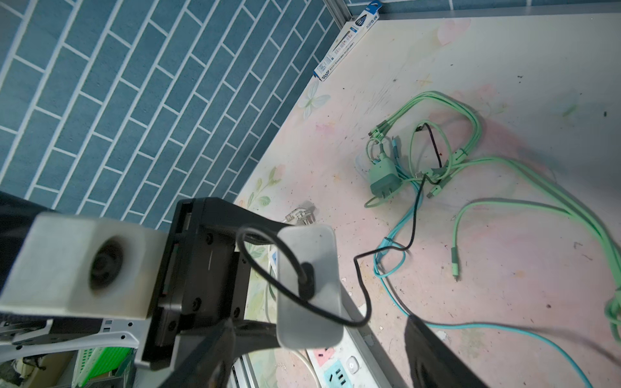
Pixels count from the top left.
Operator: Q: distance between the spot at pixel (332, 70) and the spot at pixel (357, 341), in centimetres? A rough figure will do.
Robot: 56 cm
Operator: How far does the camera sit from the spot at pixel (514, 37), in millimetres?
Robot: 314 mm
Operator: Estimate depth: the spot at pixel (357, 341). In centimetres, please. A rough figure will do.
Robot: 30 cm
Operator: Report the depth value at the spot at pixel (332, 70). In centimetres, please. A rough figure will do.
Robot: 56 cm
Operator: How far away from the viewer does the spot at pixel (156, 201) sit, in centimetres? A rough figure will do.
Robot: 61 cm
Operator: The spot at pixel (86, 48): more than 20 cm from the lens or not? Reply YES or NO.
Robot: YES
